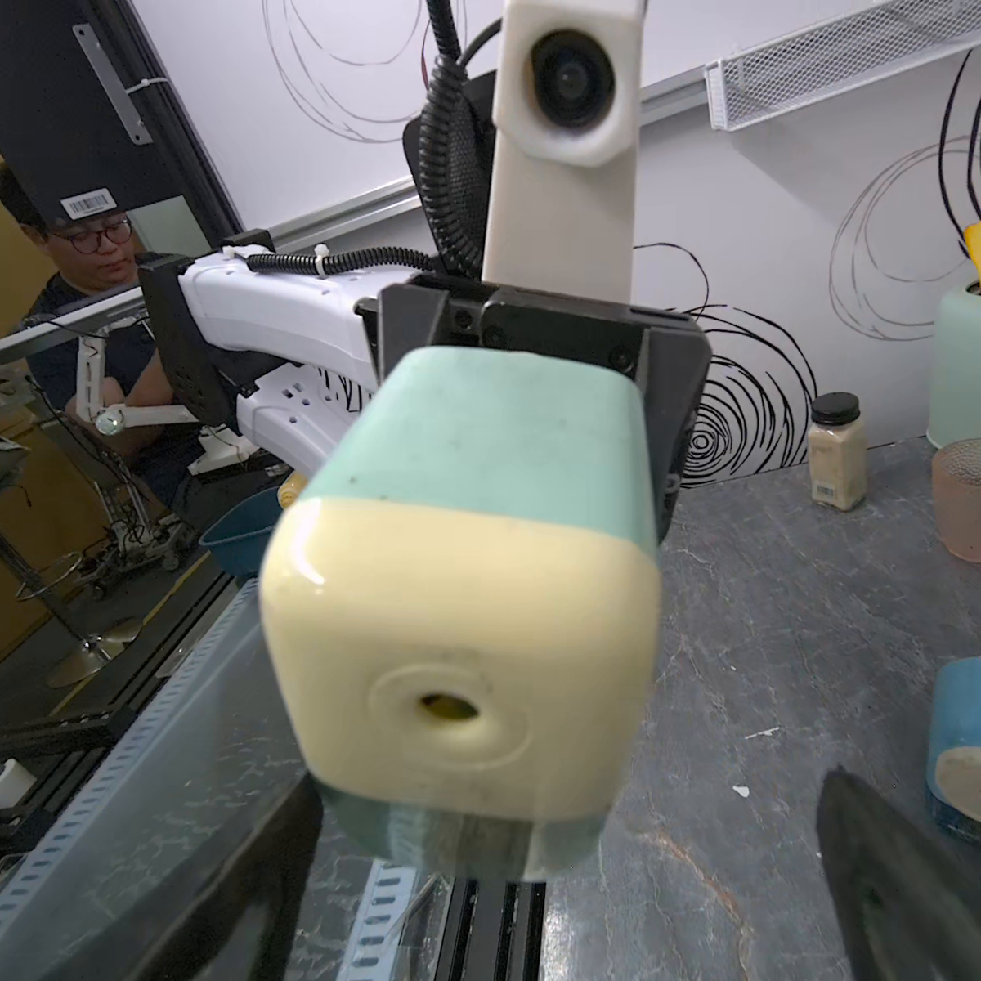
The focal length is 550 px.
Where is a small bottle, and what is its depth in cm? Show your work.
Position in the image: (839, 444)
Opposite edges: (837, 392), (837, 508)
Size in pixels = 508 - 392 = 116 px
Physical size ≈ 11.0 cm
Depth = focal length · physical size / size in pixels = 550 · 11.0 / 116 = 52.2 cm
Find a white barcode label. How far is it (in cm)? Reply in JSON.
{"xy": [81, 206], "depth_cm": 66.4}
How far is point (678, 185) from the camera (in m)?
0.591
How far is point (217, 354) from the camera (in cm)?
39.9
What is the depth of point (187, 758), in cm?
55.1
